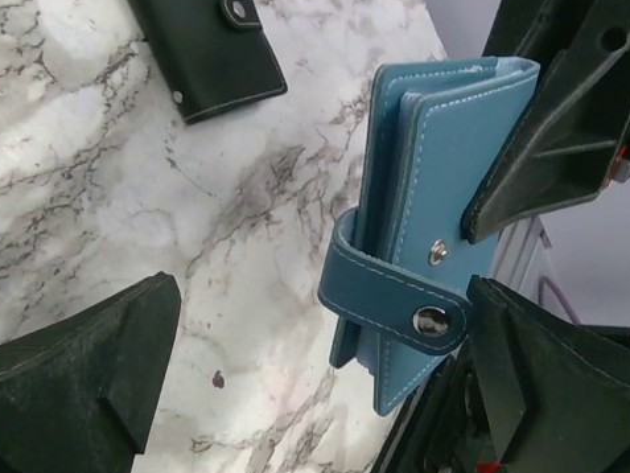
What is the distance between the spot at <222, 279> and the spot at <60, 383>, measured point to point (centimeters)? Approximately 21.0 cm.
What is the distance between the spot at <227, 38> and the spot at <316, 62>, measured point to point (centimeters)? Approximately 11.4 cm.
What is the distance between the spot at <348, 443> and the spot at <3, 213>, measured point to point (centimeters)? Approximately 25.1 cm.
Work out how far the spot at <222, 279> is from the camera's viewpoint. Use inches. Approximately 11.9 in.
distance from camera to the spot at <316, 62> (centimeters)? Approximately 40.0 cm.
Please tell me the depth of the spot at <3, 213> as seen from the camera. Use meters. Approximately 0.225 m.
